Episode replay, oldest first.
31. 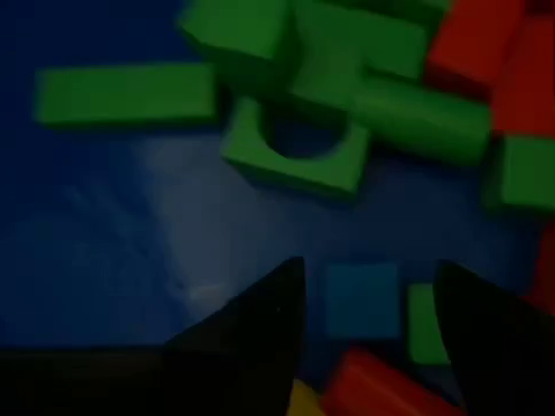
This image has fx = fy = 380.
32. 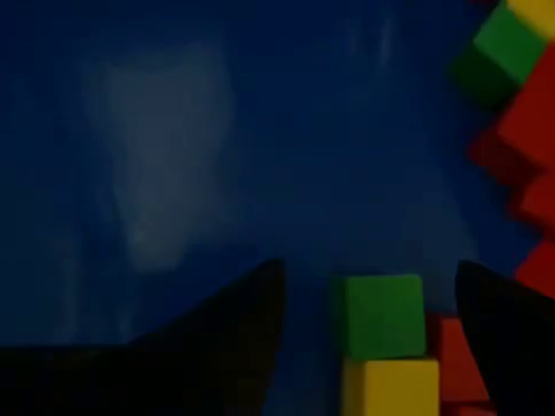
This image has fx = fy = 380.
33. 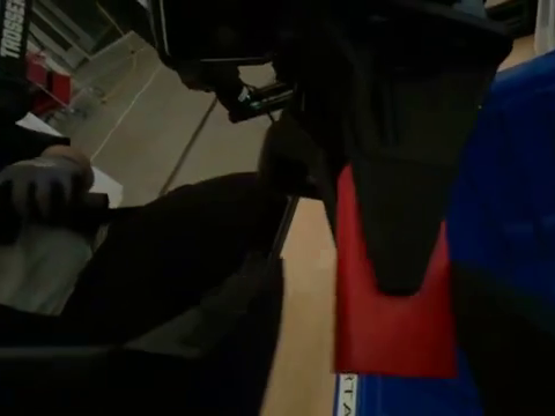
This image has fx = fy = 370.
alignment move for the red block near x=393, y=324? Right by 0.5 centimeters, down by 0.4 centimeters.
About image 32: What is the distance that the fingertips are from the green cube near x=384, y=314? Around 2.4 centimeters.
